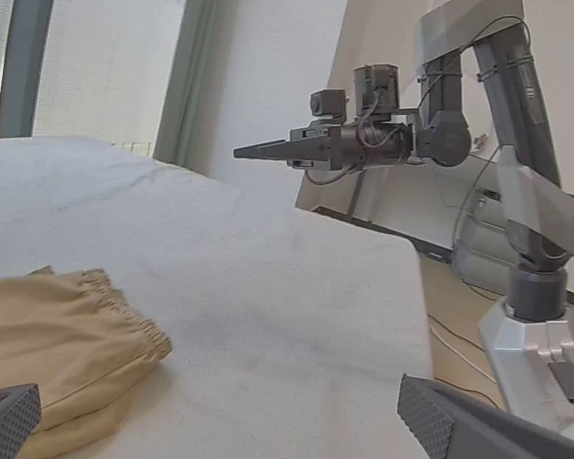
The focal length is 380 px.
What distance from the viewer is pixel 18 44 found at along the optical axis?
3.720 ft

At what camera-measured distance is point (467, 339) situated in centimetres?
177.2

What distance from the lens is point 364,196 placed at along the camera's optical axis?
9.131 ft

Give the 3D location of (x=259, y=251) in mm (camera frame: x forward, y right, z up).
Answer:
(845, -58, -49)

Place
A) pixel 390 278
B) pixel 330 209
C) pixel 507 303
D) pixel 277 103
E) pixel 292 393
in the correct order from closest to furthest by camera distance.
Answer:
pixel 292 393 < pixel 507 303 < pixel 390 278 < pixel 277 103 < pixel 330 209

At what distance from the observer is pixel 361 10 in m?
2.243

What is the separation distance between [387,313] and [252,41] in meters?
1.798

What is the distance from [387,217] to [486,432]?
284.9 centimetres

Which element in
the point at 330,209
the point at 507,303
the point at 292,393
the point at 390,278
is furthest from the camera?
the point at 330,209

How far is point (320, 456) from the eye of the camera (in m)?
0.373

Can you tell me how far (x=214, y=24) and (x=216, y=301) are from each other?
1912 mm

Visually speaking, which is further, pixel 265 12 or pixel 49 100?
pixel 265 12

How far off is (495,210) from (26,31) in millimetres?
2620

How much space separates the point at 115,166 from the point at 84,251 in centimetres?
68.6

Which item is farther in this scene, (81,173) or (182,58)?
(182,58)

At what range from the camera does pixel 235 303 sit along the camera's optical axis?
1.990 feet

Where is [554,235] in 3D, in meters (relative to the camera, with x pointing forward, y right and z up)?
(0.455, 0.344, -0.013)

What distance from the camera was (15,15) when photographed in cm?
110.1

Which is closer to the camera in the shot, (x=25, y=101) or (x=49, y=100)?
(x=25, y=101)

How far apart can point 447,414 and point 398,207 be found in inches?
111.16

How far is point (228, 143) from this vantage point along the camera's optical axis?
2.189m

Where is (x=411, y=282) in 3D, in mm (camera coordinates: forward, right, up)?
(952, 310, -132)

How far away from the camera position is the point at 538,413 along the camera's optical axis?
365 millimetres
